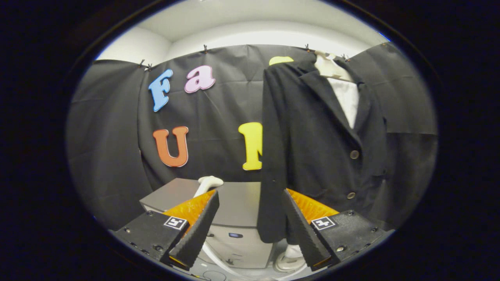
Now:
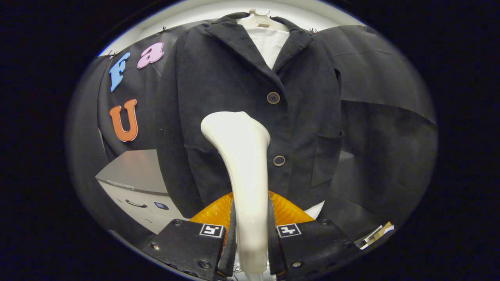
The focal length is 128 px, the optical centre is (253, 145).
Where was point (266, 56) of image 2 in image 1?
[348, 118]
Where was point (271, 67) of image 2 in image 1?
[352, 128]
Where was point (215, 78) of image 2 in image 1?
[322, 139]
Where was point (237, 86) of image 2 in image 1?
[336, 146]
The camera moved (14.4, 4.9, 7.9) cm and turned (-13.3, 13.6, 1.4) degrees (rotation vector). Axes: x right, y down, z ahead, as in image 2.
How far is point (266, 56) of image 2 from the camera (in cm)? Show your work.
Match in image 1: (348, 118)
Lens distortion: too large to triangulate
Estimated depth ≈ 18.3 cm
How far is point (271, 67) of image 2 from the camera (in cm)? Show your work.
Match in image 1: (352, 128)
Lens distortion: too large to triangulate
Estimated depth ≈ 18.7 cm
